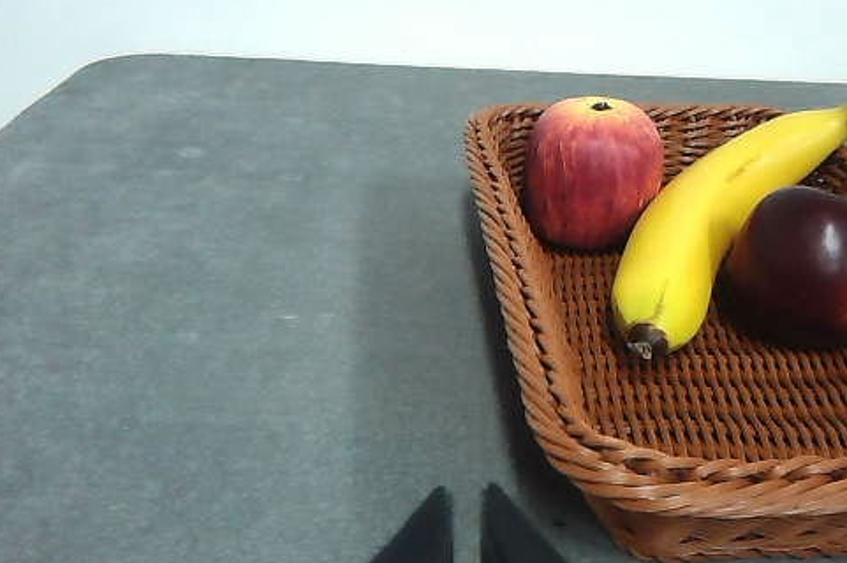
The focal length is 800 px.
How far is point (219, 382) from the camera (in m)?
0.33
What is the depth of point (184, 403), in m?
0.31
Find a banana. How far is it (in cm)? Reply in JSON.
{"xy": [710, 212], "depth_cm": 36.8}
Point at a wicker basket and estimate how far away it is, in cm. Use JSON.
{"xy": [719, 484], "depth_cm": 21.2}
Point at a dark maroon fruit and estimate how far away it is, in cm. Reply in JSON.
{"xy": [810, 259], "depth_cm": 31.9}
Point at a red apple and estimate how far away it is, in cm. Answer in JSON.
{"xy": [594, 166], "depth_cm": 37.7}
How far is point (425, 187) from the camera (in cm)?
49.5
